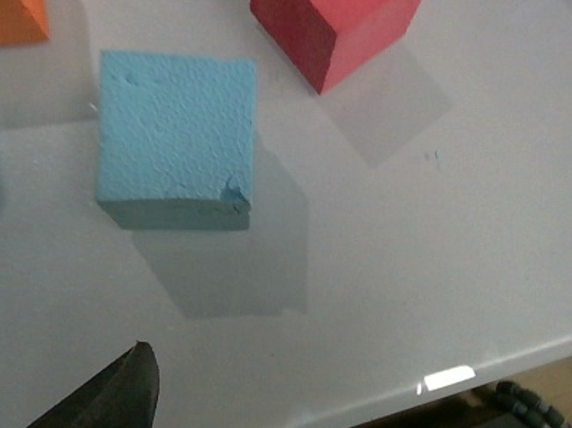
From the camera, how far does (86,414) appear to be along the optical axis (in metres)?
0.080

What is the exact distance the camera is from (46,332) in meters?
0.261

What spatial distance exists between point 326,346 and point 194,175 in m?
0.108

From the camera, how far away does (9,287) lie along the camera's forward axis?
0.868 ft

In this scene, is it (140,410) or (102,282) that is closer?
(140,410)

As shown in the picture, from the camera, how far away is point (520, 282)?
0.284m

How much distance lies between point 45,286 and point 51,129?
75 mm

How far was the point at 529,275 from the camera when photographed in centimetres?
28.5

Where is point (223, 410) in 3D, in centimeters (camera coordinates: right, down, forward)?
(-2.8, 8.9, 25.8)

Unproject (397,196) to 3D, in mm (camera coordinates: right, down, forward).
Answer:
(57, -9, 290)

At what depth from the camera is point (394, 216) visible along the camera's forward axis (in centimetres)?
28.7

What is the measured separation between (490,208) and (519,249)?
26mm

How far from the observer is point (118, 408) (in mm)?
85

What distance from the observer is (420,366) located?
270mm

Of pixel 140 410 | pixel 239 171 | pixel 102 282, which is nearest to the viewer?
pixel 140 410

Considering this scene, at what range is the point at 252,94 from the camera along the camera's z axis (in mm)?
224

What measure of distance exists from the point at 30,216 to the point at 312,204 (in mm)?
131

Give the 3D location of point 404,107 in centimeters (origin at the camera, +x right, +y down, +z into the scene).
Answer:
(6.3, -5.6, 30.2)

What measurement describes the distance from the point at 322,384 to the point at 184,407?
6.3 centimetres

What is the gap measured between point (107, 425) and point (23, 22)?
0.784ft

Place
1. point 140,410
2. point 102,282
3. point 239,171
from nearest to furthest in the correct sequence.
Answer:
point 140,410, point 239,171, point 102,282

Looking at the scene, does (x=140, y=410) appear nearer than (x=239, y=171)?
Yes
